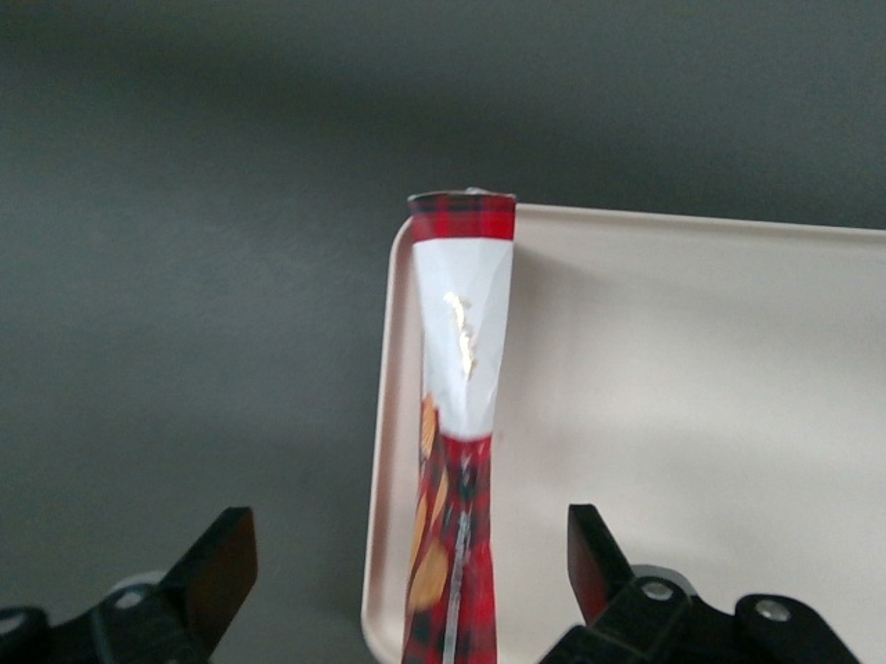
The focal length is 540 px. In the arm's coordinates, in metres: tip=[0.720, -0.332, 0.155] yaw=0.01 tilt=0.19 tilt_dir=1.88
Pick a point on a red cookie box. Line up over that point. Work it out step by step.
Red cookie box: pixel (457, 457)
Going straight down, the gripper lands at: (421, 475)
Error right in the picture ≈ 0.014 m
Error up in the picture ≈ 0.009 m
Picture right, in the arm's axes = (cos(yaw), sin(yaw)) = (cos(0.01), sin(0.01)) = (1.000, 0.010)
Picture up, in the arm's axes = (-sin(yaw), cos(yaw)) = (-0.010, 1.000)
Move = error right × picture right + error up × picture up = 0.014 × (1.000, 0.010) + 0.009 × (-0.010, 1.000) = (0.014, 0.009) m
Target = tip + move = (0.720, -0.332) + (0.014, 0.009) = (0.734, -0.323) m
Distance to move = √(0.014² + 0.009²) = 0.017 m
Lined up before moving (within 0.02 m)? 0.017 < 0.02, so yes
